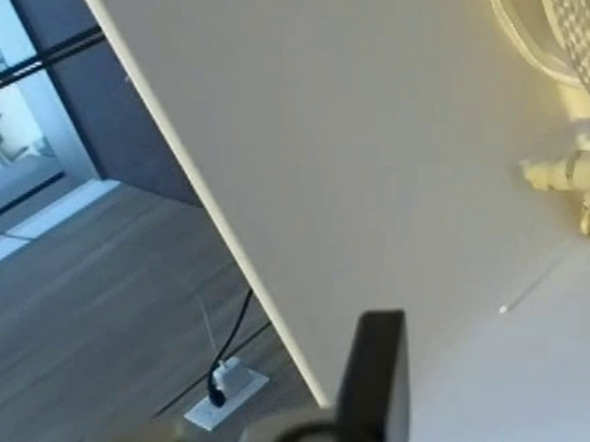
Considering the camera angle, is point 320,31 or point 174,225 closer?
point 320,31

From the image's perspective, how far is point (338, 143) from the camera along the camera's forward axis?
0.351 metres

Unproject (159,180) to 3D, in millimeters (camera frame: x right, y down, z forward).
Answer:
(-325, -99, 2583)

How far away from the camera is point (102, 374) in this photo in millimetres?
2072

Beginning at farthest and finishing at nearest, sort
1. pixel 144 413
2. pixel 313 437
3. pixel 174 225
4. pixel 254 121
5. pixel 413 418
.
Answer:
pixel 174 225, pixel 144 413, pixel 413 418, pixel 254 121, pixel 313 437

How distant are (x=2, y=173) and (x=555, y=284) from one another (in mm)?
2776

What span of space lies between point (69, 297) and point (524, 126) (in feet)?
6.823

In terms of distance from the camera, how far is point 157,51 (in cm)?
31.3

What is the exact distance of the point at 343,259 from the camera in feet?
1.176

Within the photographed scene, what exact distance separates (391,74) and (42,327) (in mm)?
2057

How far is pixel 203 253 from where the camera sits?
2.296 m

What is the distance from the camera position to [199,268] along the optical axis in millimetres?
2251

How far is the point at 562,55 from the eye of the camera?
389mm

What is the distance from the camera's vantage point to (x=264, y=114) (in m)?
0.335

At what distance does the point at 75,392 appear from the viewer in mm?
2060

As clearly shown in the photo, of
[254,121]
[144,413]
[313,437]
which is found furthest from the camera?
[144,413]

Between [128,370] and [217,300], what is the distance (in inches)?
8.70

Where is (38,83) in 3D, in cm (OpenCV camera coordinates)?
(-66.3, -36.5, 284.3)

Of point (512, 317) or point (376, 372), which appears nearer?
point (376, 372)

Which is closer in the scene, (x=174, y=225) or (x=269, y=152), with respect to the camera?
(x=269, y=152)

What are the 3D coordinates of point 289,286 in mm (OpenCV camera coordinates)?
(-1, 23, 349)

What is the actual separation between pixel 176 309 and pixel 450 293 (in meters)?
1.801

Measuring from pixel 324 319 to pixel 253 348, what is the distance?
1.582 metres
